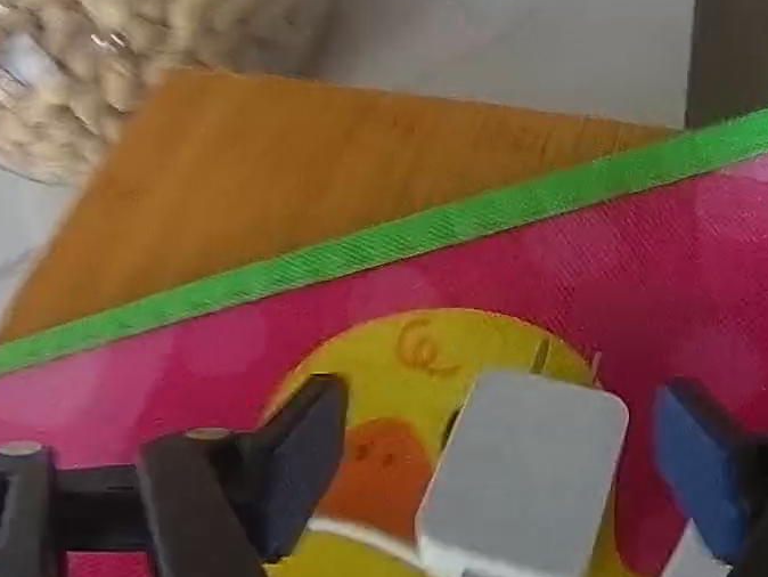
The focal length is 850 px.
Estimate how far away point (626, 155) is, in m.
0.226
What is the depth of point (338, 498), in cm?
17.8
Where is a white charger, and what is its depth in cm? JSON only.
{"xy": [512, 511], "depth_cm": 15.2}
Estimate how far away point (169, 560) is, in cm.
6.6
